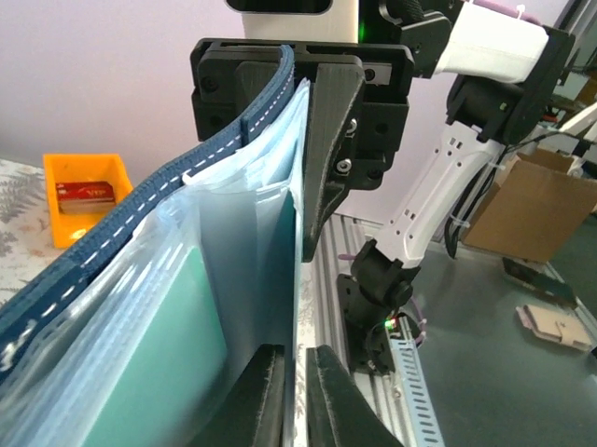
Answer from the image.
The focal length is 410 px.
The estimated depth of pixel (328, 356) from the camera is 3.3 in.
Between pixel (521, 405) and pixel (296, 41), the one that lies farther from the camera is pixel (521, 405).
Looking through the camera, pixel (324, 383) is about 2.8 in away.
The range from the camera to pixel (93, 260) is 2.6 in.
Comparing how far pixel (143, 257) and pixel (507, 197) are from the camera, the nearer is pixel (143, 257).
